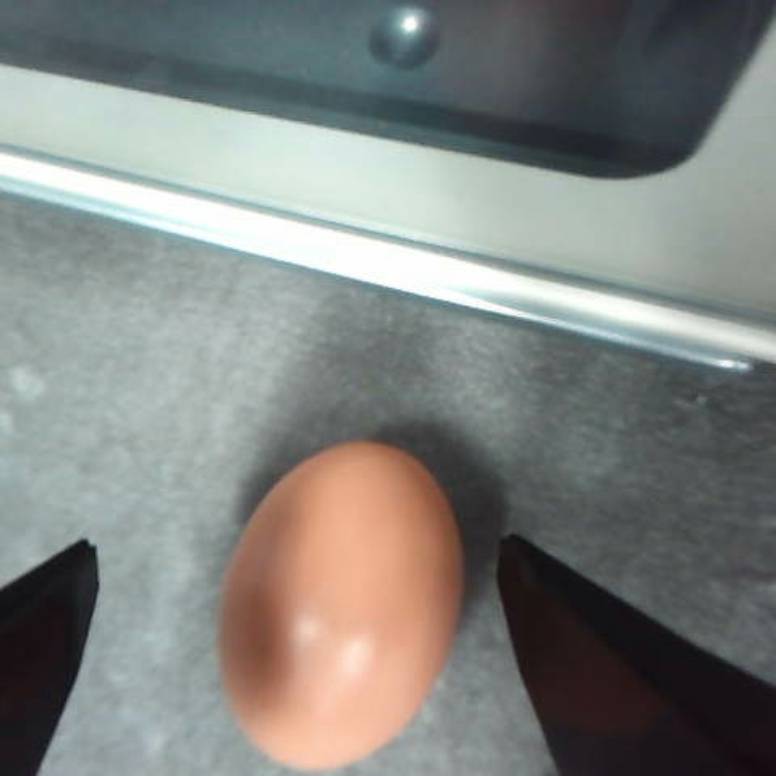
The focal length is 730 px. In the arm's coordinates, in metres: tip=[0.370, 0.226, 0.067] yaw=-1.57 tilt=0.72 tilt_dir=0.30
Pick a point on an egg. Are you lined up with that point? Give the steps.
Egg: at (341, 603)
Going straight down, the gripper lands at: (310, 563)
Offset right in the picture ~ 0.006 m
Offset up in the picture ~ -0.007 m
Picture right, in the arm's axes = (cos(yaw), sin(yaw)) = (cos(-1.57), sin(-1.57)) = (0.001, -1.000)
Picture up, in the arm's axes = (-sin(yaw), cos(yaw)) = (1.000, 0.001)
Move = offset right * picture right + offset up * picture up = 0.006 * (0.001, -1.000) + (-0.007) * (1.000, 0.001) = (-0.007, -0.006) m
Target = tip + move = (0.370, 0.226) + (-0.007, -0.006) = (0.363, 0.220) m
Distance to move = sqrt((-0.007)**2 + (-0.006)**2) = 0.009 m
Lined up (within 0.02 m)? 0.009 < 0.02, so yes
